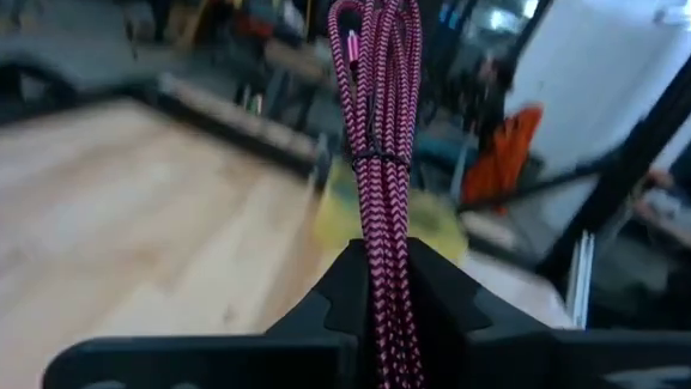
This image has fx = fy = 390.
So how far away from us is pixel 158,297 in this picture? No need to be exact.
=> 12 in
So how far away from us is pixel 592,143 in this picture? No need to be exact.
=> 142 in
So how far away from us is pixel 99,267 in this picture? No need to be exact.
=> 12 in
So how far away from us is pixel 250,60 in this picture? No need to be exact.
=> 148 in
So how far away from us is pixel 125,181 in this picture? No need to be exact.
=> 16 in
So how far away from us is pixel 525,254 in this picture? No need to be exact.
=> 25 in
